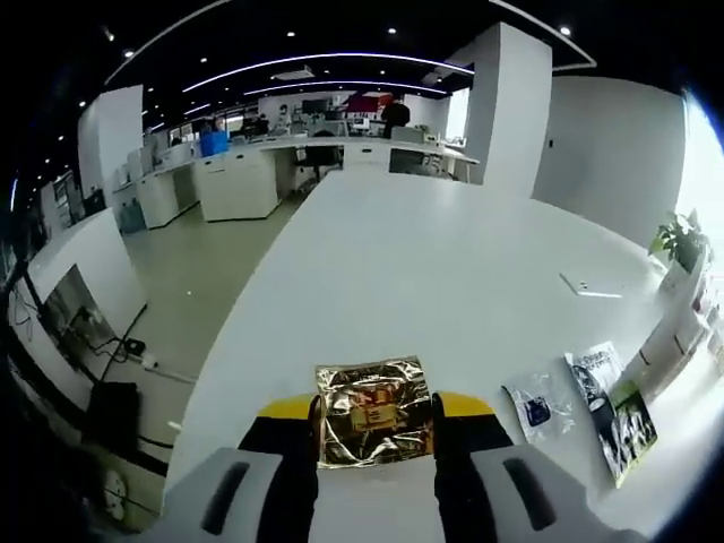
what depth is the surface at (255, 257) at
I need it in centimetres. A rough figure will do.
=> Close to 159 cm.
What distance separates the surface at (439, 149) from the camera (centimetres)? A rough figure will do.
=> Approximately 209 cm.
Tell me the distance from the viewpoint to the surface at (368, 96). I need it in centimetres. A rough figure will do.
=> The surface at (368, 96) sits about 343 cm away.
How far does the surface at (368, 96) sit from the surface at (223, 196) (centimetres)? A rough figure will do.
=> 337 cm or so.
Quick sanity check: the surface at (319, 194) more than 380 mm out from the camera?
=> Yes
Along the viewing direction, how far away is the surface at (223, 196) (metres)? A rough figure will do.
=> I'd estimate 1.91 m.
